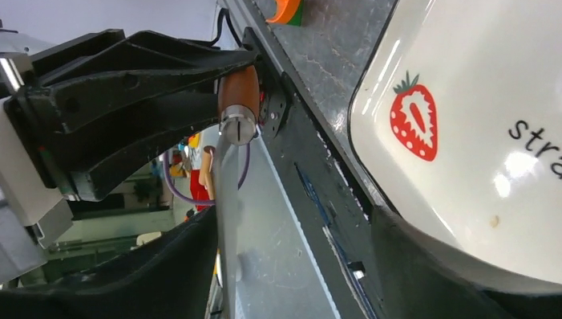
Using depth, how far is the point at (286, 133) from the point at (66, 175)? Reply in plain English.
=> A string stretched from the point at (286, 133) to the point at (66, 175) would measure 30.8cm.
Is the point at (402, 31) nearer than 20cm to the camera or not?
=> no
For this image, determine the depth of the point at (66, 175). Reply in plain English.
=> The range from the camera to the point at (66, 175) is 18.2cm.
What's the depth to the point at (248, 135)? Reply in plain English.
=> The z-distance from the camera to the point at (248, 135) is 18.1cm.
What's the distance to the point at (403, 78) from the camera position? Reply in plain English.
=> The distance from the camera to the point at (403, 78) is 26.6cm.
